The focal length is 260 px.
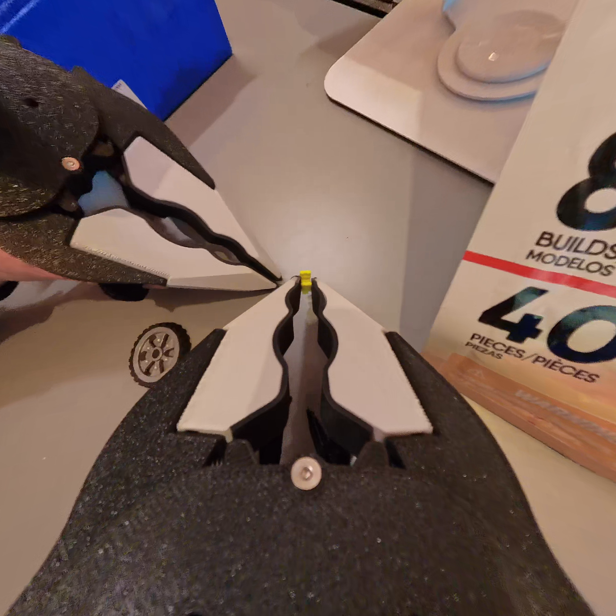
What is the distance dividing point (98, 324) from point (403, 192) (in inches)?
10.03

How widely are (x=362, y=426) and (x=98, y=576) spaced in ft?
0.18

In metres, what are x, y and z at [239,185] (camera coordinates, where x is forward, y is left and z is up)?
(0.215, 0.057, 0.102)

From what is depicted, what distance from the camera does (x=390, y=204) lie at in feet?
0.57

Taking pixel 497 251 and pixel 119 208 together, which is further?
pixel 119 208

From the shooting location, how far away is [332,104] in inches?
8.44

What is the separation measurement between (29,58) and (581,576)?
0.30 m

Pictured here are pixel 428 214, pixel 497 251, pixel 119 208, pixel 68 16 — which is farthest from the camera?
pixel 68 16

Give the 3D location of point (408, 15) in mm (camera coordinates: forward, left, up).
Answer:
(215, -84, 244)

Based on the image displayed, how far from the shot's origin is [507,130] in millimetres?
162

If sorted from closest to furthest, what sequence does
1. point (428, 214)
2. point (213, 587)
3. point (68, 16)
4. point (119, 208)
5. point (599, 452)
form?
point (213, 587) < point (599, 452) < point (119, 208) < point (428, 214) < point (68, 16)

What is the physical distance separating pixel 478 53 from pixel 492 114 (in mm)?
48

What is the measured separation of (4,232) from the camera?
104 mm

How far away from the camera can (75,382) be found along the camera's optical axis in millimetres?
199

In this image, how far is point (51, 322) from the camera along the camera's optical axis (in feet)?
0.74

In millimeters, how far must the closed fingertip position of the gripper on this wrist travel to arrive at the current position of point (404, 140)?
130

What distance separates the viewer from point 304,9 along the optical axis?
0.26 metres

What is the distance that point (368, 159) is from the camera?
0.618 feet

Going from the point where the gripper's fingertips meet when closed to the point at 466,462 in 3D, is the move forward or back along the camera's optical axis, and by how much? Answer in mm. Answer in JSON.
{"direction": "back", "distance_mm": 95}

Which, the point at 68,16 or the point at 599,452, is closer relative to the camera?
the point at 599,452

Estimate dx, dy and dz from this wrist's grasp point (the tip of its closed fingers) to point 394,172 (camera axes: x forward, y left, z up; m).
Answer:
(0.027, -0.060, 0.080)

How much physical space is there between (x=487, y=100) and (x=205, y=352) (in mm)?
233

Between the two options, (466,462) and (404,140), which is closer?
(466,462)

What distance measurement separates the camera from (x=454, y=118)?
17.5cm

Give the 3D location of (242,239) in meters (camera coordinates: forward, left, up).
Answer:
(0.152, 0.039, 0.040)

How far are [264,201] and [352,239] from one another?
8.0cm

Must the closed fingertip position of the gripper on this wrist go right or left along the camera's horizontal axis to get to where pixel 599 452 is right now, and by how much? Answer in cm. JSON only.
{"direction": "right", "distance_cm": 10.5}
